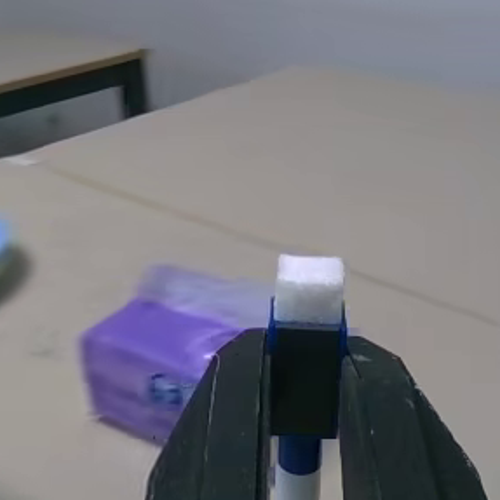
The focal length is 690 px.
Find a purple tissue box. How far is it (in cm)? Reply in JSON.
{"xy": [147, 356], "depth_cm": 37.9}
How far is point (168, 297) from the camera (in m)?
0.41
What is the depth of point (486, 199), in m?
0.70
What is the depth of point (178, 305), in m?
0.41
